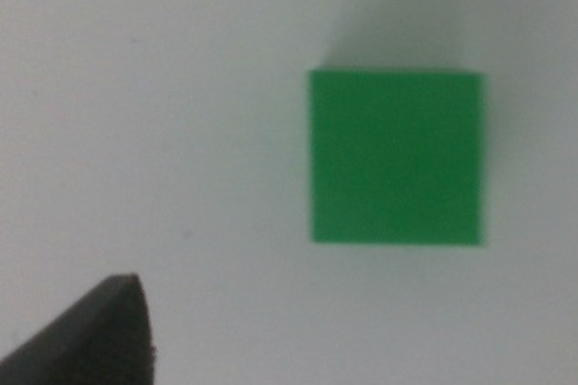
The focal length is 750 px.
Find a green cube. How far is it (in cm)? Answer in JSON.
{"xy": [397, 117], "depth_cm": 20.5}
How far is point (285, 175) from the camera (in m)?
0.26
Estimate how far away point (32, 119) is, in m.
0.26
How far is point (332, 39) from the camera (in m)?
0.25
